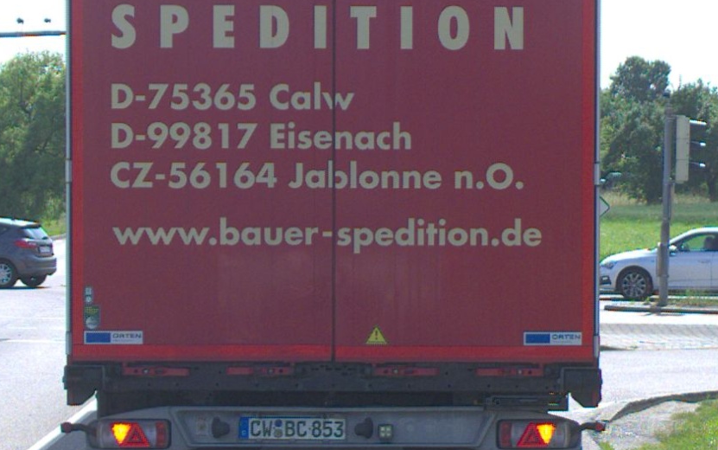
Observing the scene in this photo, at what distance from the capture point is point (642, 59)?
13.9m

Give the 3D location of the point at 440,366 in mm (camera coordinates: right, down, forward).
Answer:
(380, 661, 13906)

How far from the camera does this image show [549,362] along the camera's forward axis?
13.9 meters

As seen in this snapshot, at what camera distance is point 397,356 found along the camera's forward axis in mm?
13927

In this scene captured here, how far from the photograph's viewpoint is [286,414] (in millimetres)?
16093

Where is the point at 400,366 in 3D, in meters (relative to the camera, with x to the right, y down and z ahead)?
(0.19, 0.66, 13.92)

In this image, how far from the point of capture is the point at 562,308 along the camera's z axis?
45.7 feet

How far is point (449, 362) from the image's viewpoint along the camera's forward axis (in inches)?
548

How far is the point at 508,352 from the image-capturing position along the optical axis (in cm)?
1396

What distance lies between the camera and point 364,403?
16.1m

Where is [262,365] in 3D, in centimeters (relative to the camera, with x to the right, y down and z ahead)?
(-46, 66, 1404)

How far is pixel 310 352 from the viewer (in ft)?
45.6
